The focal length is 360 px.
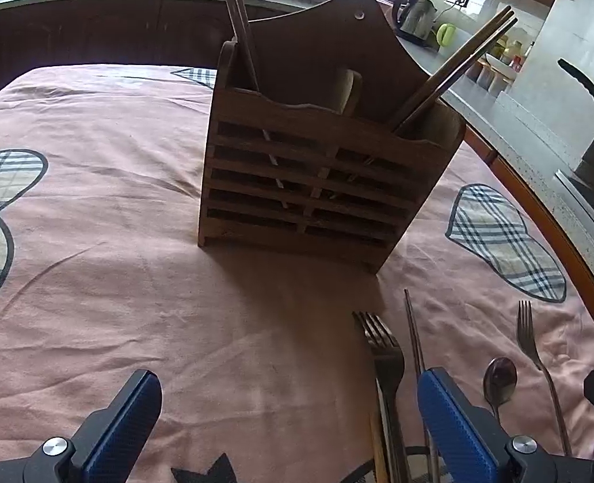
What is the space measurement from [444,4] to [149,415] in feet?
6.570

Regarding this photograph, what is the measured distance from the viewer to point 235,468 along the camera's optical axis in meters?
0.152

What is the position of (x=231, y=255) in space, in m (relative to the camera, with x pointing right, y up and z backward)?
(-0.045, -0.010, -0.250)

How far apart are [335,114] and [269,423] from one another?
17.1 centimetres

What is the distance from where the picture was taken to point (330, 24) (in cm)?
20.2

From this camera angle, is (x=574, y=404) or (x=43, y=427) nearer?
(x=43, y=427)

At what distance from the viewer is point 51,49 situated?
108.6 centimetres

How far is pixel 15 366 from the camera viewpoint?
14.8 cm

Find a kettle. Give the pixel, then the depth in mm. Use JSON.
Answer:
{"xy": [418, 16], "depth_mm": 1404}

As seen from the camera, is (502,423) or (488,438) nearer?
(488,438)

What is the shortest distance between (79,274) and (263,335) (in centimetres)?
12.7

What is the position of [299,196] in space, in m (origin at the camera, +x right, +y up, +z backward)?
(0.001, 0.029, -0.231)

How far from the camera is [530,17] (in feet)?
3.192

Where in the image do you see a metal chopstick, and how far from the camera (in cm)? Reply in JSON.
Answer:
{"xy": [416, 342], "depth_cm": 23.9}

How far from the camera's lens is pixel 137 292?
20.8 centimetres

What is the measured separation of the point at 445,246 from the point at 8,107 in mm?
557

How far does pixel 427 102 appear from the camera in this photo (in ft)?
0.729

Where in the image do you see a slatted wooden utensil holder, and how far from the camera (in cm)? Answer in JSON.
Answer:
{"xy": [314, 175], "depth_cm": 22.2}

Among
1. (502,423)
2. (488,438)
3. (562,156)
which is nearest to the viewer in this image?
(488,438)

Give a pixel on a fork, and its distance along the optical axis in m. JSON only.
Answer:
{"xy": [386, 371], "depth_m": 0.217}

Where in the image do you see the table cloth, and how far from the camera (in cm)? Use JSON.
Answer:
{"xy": [84, 284], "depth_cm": 19.9}

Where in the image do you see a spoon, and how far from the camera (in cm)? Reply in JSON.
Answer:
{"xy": [499, 379], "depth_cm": 23.3}

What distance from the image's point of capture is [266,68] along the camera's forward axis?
0.672ft
